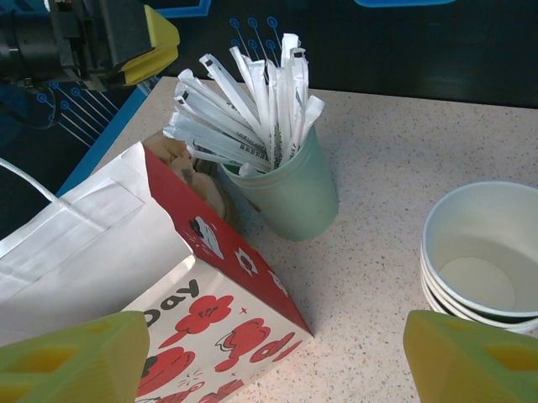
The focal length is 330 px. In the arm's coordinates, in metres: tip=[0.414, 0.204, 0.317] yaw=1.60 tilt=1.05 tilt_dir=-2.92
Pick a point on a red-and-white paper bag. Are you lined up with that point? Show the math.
Red-and-white paper bag: pixel (201, 318)
Spot straight below the gripper: (370, 385)
Gap right in the image ~ -0.085 m
Gap up in the image ~ 0.031 m
Image right, in the arm's axes = (cos(yaw), sin(yaw)) = (cos(1.60), sin(1.60)) = (-0.029, 1.000)
Image up, in the arm's axes = (-sin(yaw), cos(yaw)) = (-1.000, -0.029)
Move = gap right * image right + gap up * image up = -0.085 * (-0.029, 1.000) + 0.031 * (-1.000, -0.029) = (-0.029, -0.086) m
Target = tip + move = (0.414, 0.204) + (-0.029, -0.086) = (0.385, 0.118) m
Distance to move = sqrt((-0.029)**2 + (-0.086)**2) = 0.091 m
Lined up (within 0.02 m)? 0.091 >= 0.02, so no
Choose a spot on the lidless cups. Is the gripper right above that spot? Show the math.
Lidless cups: pixel (483, 252)
Spot straight below the gripper: (370, 385)
Gap right in the image ~ 0.118 m
Gap up in the image ~ 0.093 m
Image right, in the arm's axes = (cos(yaw), sin(yaw)) = (cos(1.60), sin(1.60)) = (-0.029, 1.000)
Image up, in the arm's axes = (-sin(yaw), cos(yaw)) = (-1.000, -0.029)
Move = gap right * image right + gap up * image up = 0.118 * (-0.029, 1.000) + 0.093 * (-1.000, -0.029) = (-0.096, 0.115) m
Target = tip + move = (0.414, 0.204) + (-0.096, 0.115) = (0.318, 0.319) m
Distance to move = sqrt((-0.096)**2 + 0.115**2) = 0.150 m
Lined up (within 0.02 m)? 0.150 >= 0.02, so no
